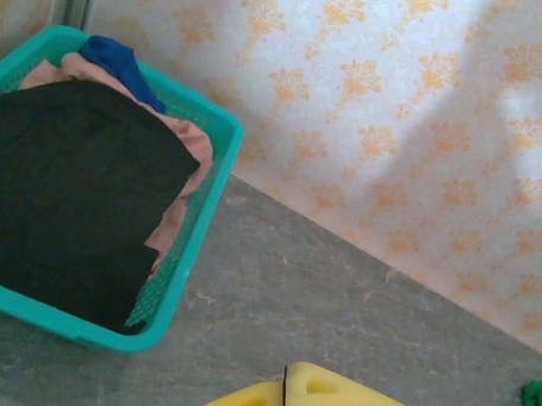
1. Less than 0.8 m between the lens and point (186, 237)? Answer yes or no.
Yes
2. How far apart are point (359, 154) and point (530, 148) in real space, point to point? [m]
0.219 m
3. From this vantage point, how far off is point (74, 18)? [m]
0.615 m
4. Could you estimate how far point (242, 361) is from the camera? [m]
0.527 m
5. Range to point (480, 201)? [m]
0.662 m
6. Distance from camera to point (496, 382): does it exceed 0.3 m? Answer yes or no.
Yes
